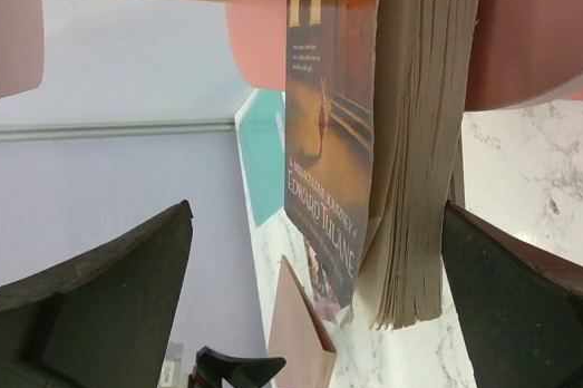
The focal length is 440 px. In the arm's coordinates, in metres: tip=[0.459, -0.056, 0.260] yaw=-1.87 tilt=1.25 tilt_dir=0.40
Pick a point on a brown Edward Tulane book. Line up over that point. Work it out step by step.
Brown Edward Tulane book: at (387, 55)
Going straight down, the gripper lands at: (349, 211)
Gap right in the image ≈ 0.023 m
Gap up in the image ≈ 0.051 m
Image right, in the arm's axes = (cos(yaw), sin(yaw)) = (cos(-1.87), sin(-1.87)) = (-0.295, -0.956)
Image up, in the arm's axes = (-sin(yaw), cos(yaw)) = (0.956, -0.295)
Move = gap right · image right + gap up · image up = 0.023 · (-0.295, -0.956) + 0.051 · (0.956, -0.295) = (0.042, -0.037) m
New position = tip + move = (0.459, -0.056) + (0.042, -0.037) = (0.501, -0.093) m
Length of the move = √(0.042² + (-0.037)²) = 0.056 m
Lined up to begin with (within 0.02 m)? 0.056 ≥ 0.02, so no
